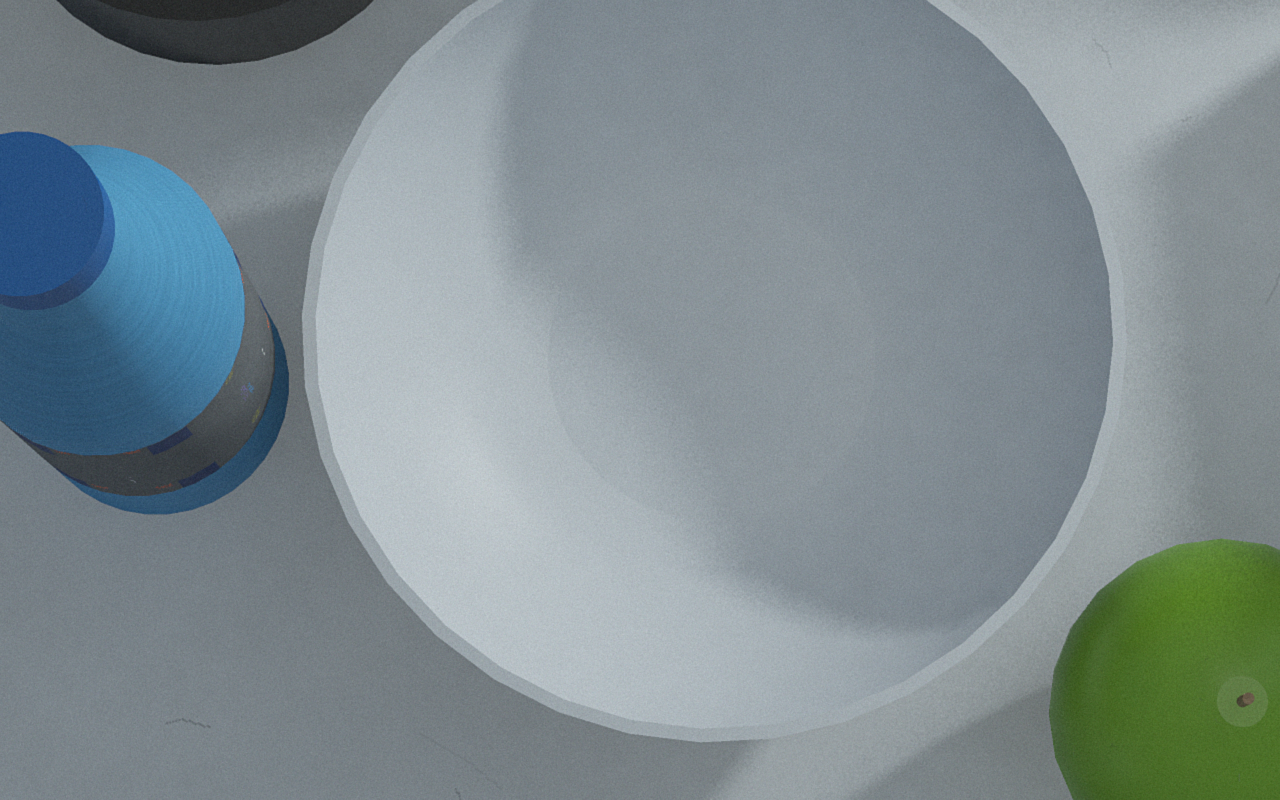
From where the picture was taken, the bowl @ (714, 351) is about 105.0 centimetres away.
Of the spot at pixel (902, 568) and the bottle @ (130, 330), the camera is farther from the spot at pixel (902, 568).
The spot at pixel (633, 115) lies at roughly 105.1 centimetres from the camera.
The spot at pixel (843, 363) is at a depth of 104.9 centimetres.
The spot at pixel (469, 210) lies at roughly 104.3 centimetres from the camera.
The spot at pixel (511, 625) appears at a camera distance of 101.7 centimetres.
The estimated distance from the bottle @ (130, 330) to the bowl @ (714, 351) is 20.3 centimetres.
